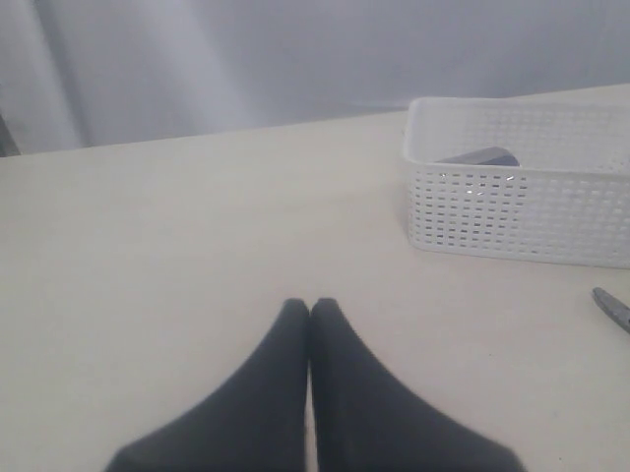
Q1. quick check: the surface at (446, 56) or the surface at (366, 125) closer to cam?
A1. The surface at (366, 125), I think.

Q2. Estimate how far from the lens the surface at (183, 273) is.
A2. 0.419 metres or so.

Q3. What distance is there between the surface at (601, 71) and the surface at (366, 125)?
A3. 0.493 metres or so.

Q4. which one closer to camera, the surface at (395, 450) or the surface at (601, 71)?
A4. The surface at (395, 450).

Q5. Report the depth value at the surface at (272, 429).
A5. The camera is 0.061 metres from the surface at (272, 429).

Q6. How far does the camera sit from the surface at (463, 203)?
A6. Estimated at 0.367 metres.

Q7. Based on this photo, what's the distance between the surface at (463, 203) and the surface at (446, 56)?
A7. 0.499 metres or so.

